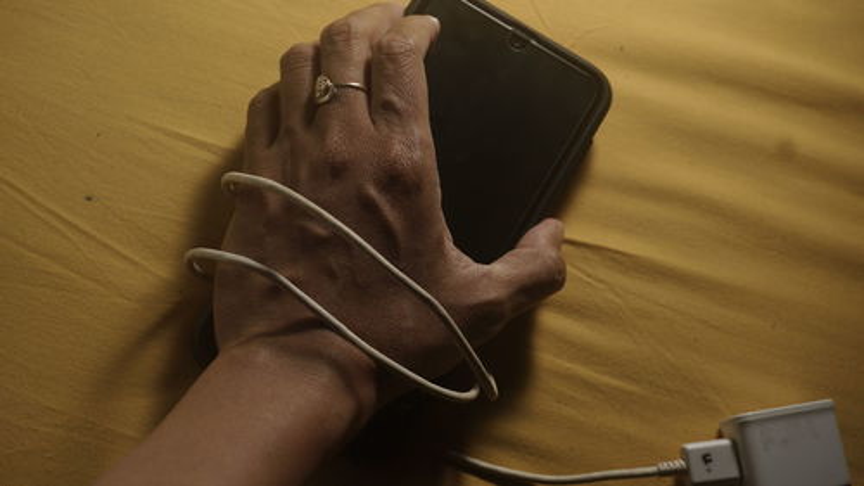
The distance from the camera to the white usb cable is 0.37 m.
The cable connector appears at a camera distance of 0.41 m.
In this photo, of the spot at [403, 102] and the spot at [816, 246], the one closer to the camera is the spot at [403, 102].
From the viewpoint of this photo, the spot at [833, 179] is 0.47 m away.
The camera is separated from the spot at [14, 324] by 0.42 m.
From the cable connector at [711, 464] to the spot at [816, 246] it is 0.11 m.
